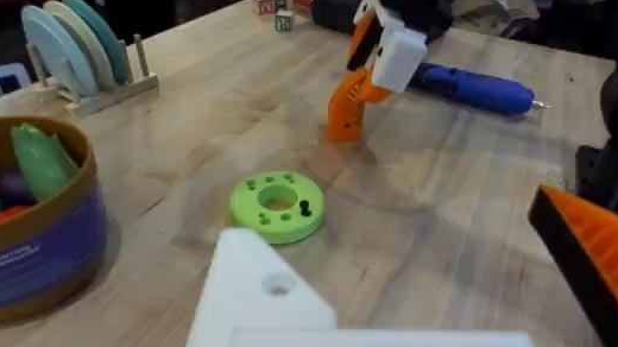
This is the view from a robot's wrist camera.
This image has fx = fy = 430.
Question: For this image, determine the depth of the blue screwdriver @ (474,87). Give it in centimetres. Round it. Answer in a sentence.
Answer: The camera is separated from the blue screwdriver @ (474,87) by 60 cm.

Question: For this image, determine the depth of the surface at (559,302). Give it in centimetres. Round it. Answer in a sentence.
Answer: The camera is separated from the surface at (559,302) by 35 cm.

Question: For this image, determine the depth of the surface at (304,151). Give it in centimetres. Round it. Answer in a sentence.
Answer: The camera is separated from the surface at (304,151) by 51 cm.

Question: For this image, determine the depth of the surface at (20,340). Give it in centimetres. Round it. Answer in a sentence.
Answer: The camera is separated from the surface at (20,340) by 31 cm.

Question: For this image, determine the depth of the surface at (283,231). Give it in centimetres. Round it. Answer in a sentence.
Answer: The camera is separated from the surface at (283,231) by 38 cm.

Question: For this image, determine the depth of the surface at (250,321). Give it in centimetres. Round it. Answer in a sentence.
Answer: The camera is separated from the surface at (250,321) by 10 cm.

